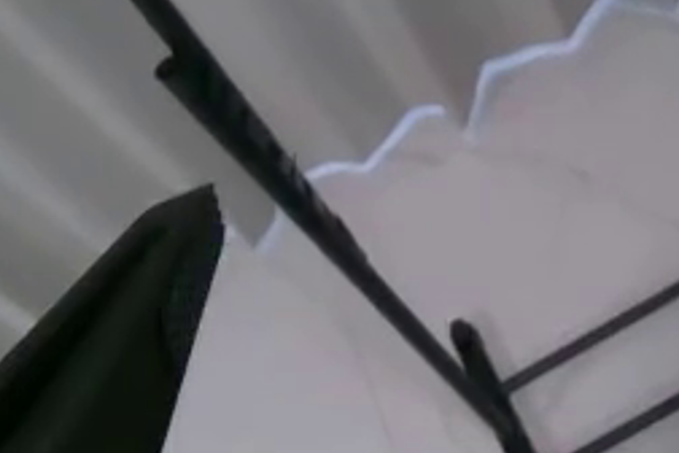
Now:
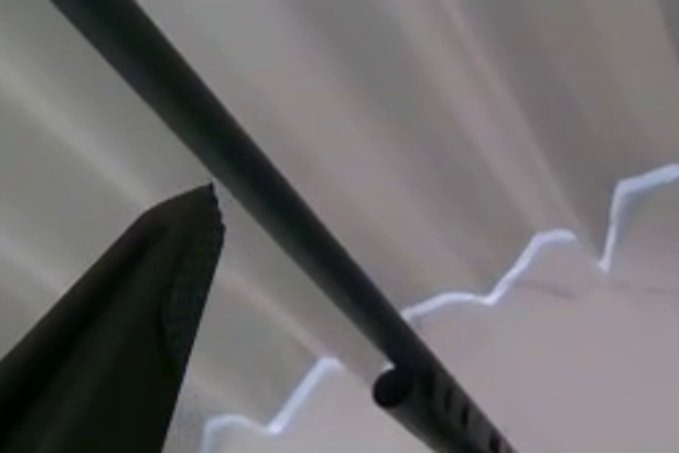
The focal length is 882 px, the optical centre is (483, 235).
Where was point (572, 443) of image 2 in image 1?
[427, 281]
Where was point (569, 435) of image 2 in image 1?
[426, 275]
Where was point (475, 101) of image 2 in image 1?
out of view
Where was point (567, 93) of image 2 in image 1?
out of view
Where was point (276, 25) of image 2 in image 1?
out of view
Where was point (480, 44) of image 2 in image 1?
out of view
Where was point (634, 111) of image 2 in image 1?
out of view
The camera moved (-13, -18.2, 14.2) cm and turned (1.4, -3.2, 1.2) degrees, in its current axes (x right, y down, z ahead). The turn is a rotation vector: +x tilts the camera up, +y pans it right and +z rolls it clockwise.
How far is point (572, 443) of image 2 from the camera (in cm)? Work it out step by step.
In image 1: (427, 281)
Lens distortion: small
With the camera's turn undone = (427, 281) rotated by (-1.4, 3.2, -1.2) degrees = (477, 303)
Shift in y = 303 − 443 = -140 px
Pixels from centre = 303 − 235 = 68 px
Depth = (focal length × move down − pixels from centre × move ahead) ÷ shift = (882 × (-18.2) − 68 × 14.2) ÷ (-140) = (-16052.4 − 965.6) ÷ (-140) = -17018 ÷ (-140) = 121.6 cm
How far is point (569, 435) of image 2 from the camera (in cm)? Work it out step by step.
In image 1: (426, 275)
Lens distortion: small
With the camera's turn undone = (426, 275) rotated by (-1.4, 3.2, -1.2) degrees = (476, 297)
Shift in y = 297 − 435 = -138 px
Pixels from centre = 297 − 235 = 62 px
Depth = (focal length × move down − pixels from centre × move ahead) ÷ shift = (882 × (-18.2) − 62 × 14.2) ÷ (-138) = (-16052.4 − 880.4) ÷ (-138) = -16932.8 ÷ (-138) = 122.7 cm
